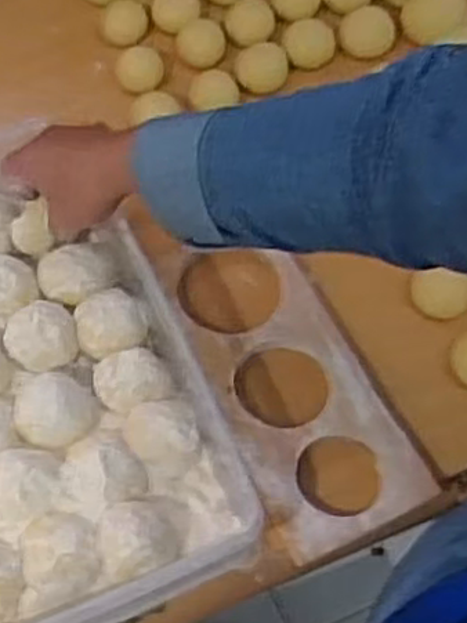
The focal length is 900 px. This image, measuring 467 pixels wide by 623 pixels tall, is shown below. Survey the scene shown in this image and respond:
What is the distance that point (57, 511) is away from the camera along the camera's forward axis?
0.582 metres

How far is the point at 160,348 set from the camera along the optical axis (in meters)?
0.657

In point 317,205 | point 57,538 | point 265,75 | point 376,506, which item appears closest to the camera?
point 317,205

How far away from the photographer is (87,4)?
828 mm

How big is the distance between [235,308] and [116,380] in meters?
0.139

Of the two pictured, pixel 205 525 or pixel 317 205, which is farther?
pixel 205 525

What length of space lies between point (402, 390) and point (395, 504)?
9.2cm

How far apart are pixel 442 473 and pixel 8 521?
0.304m

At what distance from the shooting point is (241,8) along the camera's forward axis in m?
0.810

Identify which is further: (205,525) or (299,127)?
(205,525)

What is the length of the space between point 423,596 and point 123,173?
0.325m

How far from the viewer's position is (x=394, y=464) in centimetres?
62.4

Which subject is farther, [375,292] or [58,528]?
[375,292]

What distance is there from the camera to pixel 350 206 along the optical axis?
0.488 meters

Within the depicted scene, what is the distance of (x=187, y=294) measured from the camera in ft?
2.331

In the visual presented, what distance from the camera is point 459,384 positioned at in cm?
66.6

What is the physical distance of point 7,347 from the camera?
0.640m

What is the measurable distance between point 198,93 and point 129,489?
0.357 m

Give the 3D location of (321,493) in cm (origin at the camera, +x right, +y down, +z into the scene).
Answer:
(6.0, 12.6, 61.6)

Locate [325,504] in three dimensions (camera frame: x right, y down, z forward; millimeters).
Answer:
(63, 132, 611)

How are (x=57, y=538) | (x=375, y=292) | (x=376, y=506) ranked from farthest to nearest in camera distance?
(x=375, y=292) > (x=376, y=506) > (x=57, y=538)

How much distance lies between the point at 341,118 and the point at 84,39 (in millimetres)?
395

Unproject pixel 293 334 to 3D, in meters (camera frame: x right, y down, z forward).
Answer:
(0.043, 0.018, 0.665)
